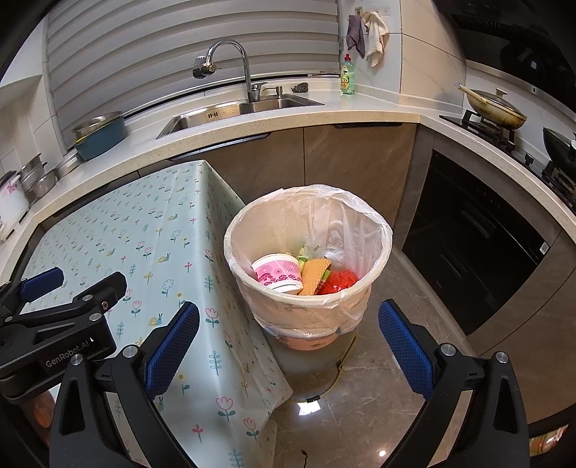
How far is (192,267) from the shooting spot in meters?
0.26

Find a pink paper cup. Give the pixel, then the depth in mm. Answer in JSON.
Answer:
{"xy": [279, 275], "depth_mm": 374}

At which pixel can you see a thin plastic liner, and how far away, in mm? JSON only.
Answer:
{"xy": [364, 230], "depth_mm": 380}

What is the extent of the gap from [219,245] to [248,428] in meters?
0.27

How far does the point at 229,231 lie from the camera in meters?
0.34

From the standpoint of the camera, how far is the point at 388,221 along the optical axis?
1054 mm

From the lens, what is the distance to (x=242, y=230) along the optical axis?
0.37 m

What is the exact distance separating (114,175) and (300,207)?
1.754 ft

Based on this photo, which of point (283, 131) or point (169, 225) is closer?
point (169, 225)

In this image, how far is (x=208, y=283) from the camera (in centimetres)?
25.1

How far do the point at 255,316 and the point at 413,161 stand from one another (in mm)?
890

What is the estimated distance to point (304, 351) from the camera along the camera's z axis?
17.07 inches

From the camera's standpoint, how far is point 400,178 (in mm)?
877

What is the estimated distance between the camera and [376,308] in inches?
37.99

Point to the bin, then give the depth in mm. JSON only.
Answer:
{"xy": [306, 306], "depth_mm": 244}

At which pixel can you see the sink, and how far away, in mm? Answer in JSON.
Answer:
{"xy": [230, 112], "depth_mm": 895}

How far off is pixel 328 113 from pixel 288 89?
55.9cm

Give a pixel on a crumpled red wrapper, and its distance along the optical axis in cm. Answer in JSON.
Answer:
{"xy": [338, 281], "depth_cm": 38.2}

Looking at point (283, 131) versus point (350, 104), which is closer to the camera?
point (283, 131)

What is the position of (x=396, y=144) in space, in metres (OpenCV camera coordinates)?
(0.419, -0.382, 0.746)

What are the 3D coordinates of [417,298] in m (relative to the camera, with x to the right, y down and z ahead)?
(0.644, 0.284, 0.963)
